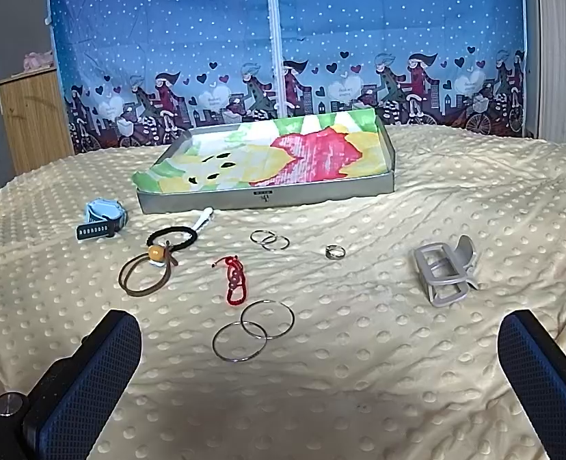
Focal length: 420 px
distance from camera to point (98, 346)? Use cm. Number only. 8.8
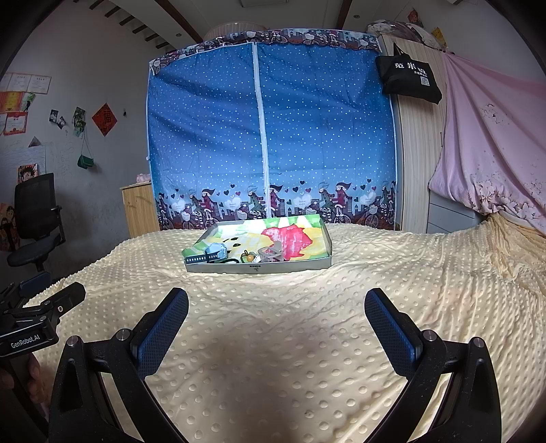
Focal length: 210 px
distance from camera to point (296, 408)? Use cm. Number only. 16.5
